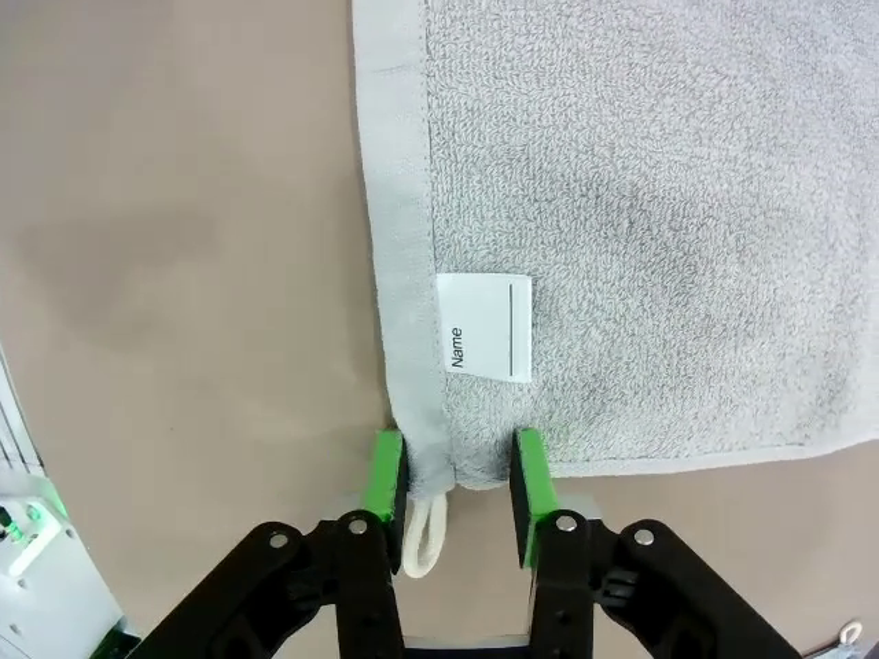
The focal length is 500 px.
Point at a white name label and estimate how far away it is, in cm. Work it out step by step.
Position in the image: (484, 328)
Opposite edges: (441, 328), (530, 328)
Span in the image = 530 - 441 = 89 px
Real span ~ 2.6 cm
Distance from the camera = focal length * real span / span in the image = 500 * 2.6 / 89 = 14.6 cm
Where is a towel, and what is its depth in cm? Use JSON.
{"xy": [453, 460], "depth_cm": 16.1}
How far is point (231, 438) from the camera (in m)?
0.162
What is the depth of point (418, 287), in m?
0.140
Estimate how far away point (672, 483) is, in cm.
16.8
